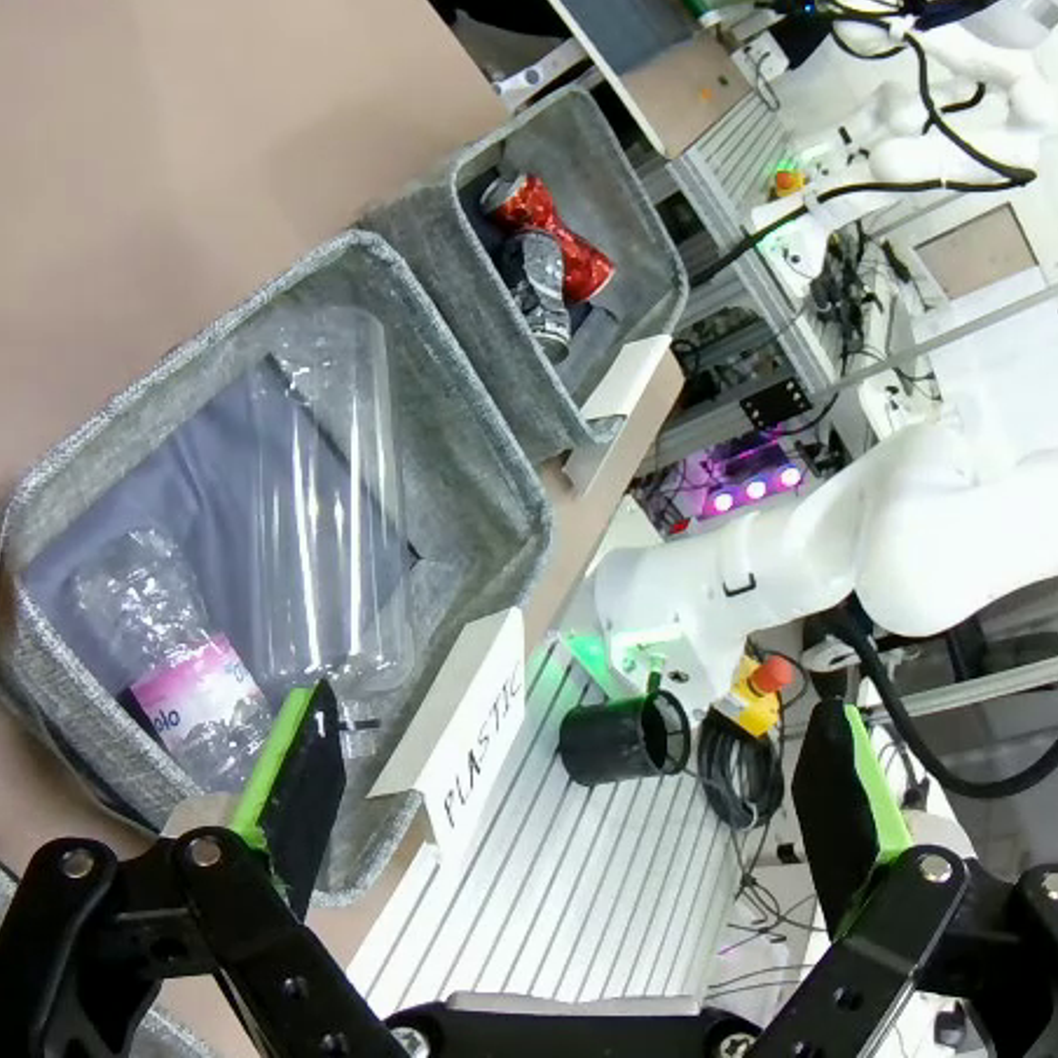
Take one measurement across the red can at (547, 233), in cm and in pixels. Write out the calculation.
True size ≈ 11.9 cm
Edges: (498, 181), (601, 290)
Size in the image = √((601 − 498)² + (290 − 181)²) = 150 px
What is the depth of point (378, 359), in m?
0.480
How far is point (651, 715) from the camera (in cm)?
75.4
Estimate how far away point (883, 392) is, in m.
1.445
